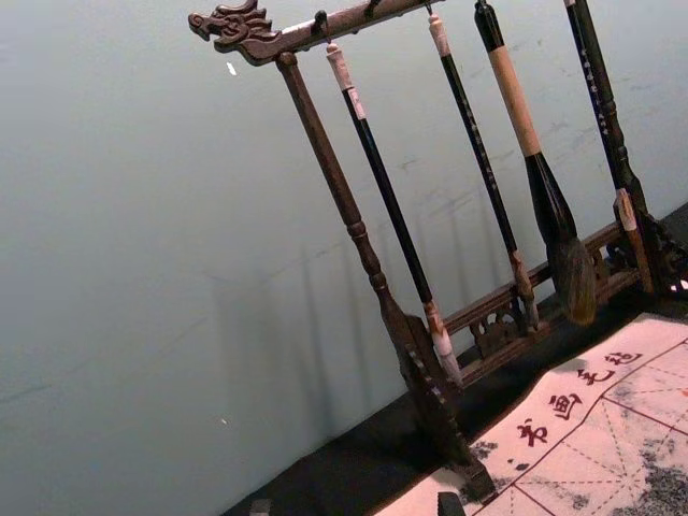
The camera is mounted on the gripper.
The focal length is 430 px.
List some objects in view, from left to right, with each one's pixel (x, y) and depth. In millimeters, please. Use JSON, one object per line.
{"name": "calligraphy brush", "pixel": [441, 339], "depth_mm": 302}
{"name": "wooden brush stand", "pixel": [500, 329], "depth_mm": 326}
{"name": "calligraphy brush", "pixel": [525, 289], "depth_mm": 326}
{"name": "calligraphy brush", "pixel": [573, 274], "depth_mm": 315}
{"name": "calligraphy practice sheet", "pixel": [603, 432], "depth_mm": 289}
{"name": "calligraphy brush", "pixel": [630, 197], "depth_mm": 343}

